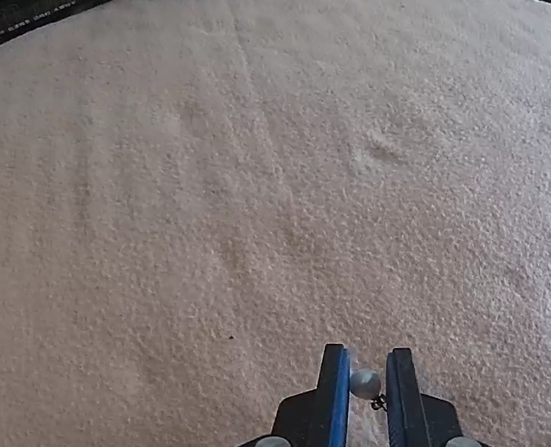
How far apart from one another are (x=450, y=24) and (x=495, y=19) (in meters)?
0.06

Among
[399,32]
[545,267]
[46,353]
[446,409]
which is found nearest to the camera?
[446,409]

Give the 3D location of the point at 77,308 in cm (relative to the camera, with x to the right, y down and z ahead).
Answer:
(-7.9, 3.2, 16.6)

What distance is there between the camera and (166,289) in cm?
17.1

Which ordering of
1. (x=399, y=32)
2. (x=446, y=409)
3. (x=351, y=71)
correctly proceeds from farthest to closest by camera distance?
(x=399, y=32)
(x=351, y=71)
(x=446, y=409)

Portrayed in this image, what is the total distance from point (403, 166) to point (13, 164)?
8.12 inches

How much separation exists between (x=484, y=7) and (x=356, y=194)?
276 millimetres

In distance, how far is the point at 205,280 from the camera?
0.17 metres

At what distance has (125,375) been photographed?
150 mm

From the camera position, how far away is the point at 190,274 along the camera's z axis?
175 mm

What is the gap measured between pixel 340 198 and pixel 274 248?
0.04 metres

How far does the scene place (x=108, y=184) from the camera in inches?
8.11

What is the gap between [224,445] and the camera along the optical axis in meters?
0.13

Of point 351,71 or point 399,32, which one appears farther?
point 399,32

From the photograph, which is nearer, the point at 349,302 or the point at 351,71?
the point at 349,302

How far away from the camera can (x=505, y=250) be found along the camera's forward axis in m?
0.18

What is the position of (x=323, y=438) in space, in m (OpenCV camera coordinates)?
(0.008, 0.042, 0.081)

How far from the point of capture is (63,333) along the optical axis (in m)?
0.16

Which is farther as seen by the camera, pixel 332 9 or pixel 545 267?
pixel 332 9

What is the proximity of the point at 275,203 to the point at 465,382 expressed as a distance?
10.7 centimetres

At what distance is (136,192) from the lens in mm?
203

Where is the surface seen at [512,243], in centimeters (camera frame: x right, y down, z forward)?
(10.4, 0.8, 18.1)

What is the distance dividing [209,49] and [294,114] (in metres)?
0.09
